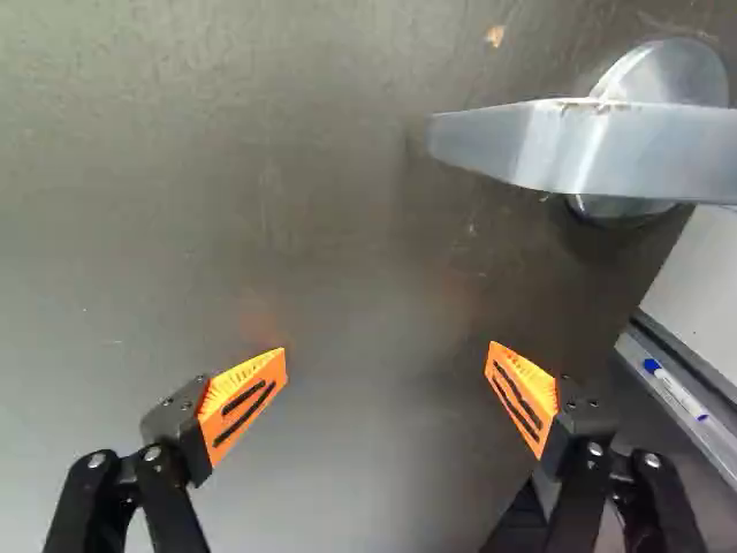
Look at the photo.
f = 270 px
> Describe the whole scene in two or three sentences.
A gripper with two orange, black-marked fingertips is open in front of a dark, scuffed surface that looks like a door. A silver lever handle with a round base sticks out at the upper right. At the right edge, a white marker with blue ends rests on a metallic ledge beneath a white panel.
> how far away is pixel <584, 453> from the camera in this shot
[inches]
4.0 inches
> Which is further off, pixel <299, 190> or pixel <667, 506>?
pixel <299, 190>
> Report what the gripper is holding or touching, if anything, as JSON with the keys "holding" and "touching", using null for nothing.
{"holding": null, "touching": null}
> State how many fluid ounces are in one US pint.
16 US fluid ounces
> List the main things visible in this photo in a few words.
Dark flat surface, metal lever handle, two orange-tipped gripper fingers, marker on a ledge
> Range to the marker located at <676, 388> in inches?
17.7 inches
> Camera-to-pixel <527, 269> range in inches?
9.2 inches
